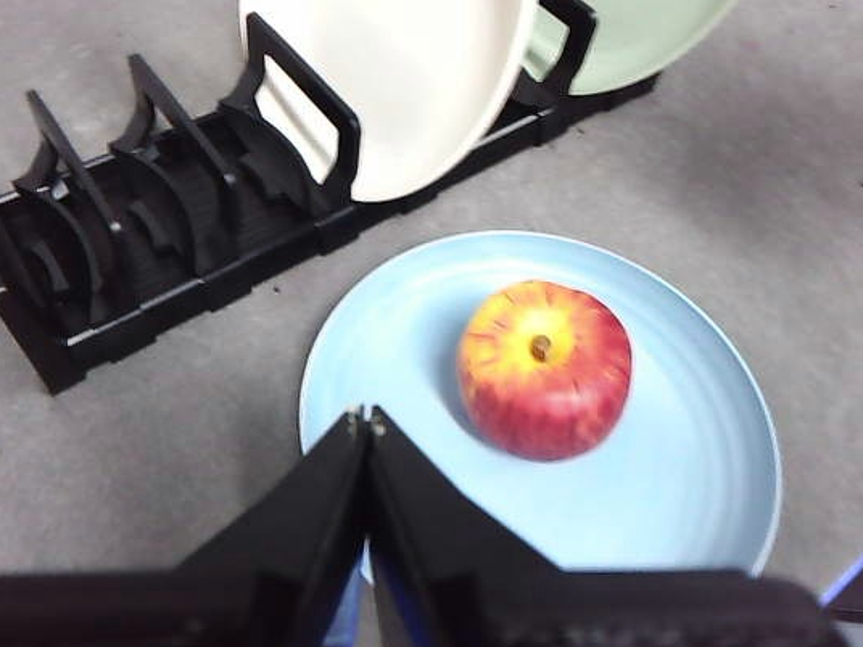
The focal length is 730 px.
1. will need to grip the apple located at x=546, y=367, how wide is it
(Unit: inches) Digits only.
2.7
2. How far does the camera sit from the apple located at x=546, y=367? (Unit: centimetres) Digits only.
28.6
